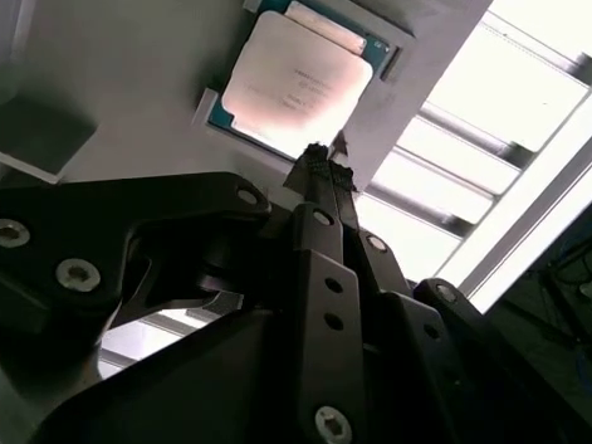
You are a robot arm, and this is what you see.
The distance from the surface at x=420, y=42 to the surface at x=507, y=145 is 6.1 centimeters.
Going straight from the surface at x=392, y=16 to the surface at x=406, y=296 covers 10.6 centimeters.
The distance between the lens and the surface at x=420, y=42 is 17.7 centimeters.
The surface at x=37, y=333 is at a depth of 6.8 centimeters.
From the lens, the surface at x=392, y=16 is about 17.2 centimeters away.
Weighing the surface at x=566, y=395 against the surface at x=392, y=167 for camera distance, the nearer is the surface at x=392, y=167.
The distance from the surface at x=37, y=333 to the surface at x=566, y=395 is 175.6 centimeters.
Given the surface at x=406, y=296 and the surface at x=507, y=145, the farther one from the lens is the surface at x=507, y=145.
